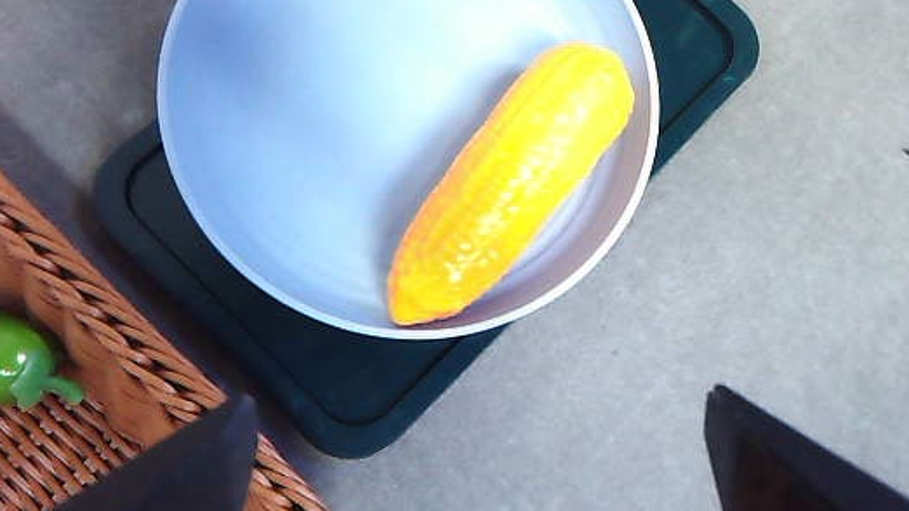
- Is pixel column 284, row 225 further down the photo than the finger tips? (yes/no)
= no
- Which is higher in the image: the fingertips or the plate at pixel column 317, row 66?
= the plate at pixel column 317, row 66
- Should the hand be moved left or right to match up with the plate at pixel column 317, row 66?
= left
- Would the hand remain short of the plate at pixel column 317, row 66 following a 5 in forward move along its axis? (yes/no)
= yes
